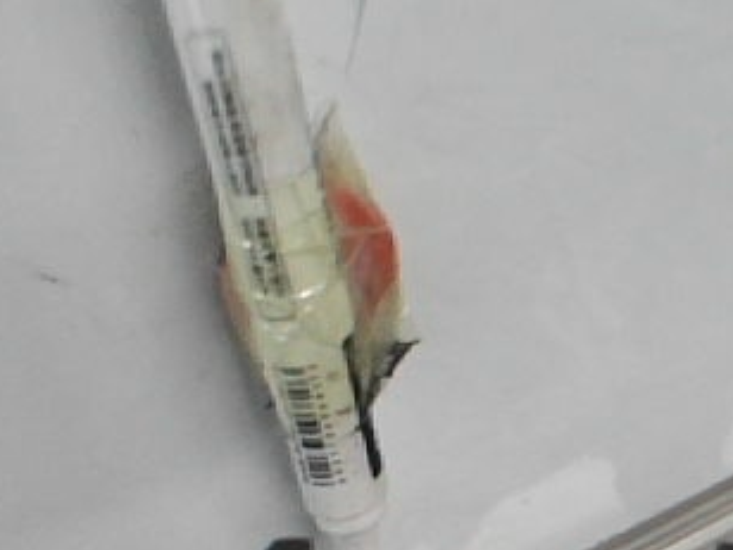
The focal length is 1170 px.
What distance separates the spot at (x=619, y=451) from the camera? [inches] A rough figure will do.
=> Around 10 in.
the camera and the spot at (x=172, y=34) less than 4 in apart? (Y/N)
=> N
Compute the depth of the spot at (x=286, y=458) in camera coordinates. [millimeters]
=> I'd estimate 220 mm.
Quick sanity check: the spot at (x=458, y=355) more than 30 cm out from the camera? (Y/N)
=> N
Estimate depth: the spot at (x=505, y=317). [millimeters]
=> That's 222 mm.
